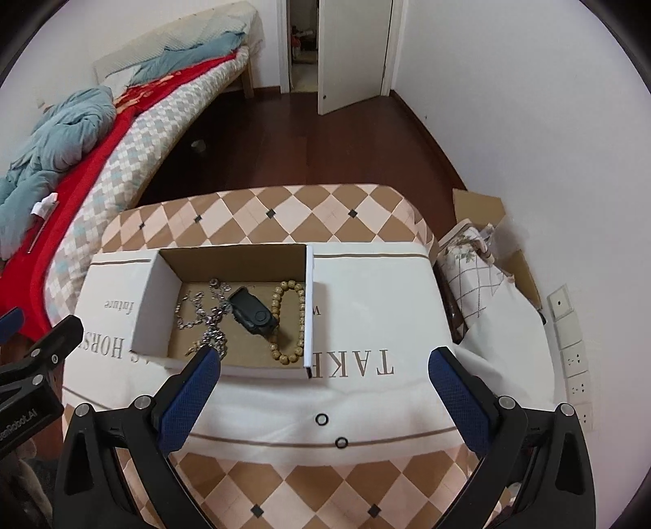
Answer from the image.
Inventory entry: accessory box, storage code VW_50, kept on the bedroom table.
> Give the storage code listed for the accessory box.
The storage code is VW_50.
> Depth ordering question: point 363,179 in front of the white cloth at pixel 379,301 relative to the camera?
No.
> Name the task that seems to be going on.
Sorting small accessories into a box
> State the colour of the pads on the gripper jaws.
The pads on the gripper jaws are blue.
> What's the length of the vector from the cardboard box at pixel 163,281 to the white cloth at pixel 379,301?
~260 millimetres.
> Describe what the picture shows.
A two-armed gripper setup faces a table in a bedroom, where an open box holds a silver chain, a beaded bracelet and a black object, and two small black rings lie on the white cloth nearby.
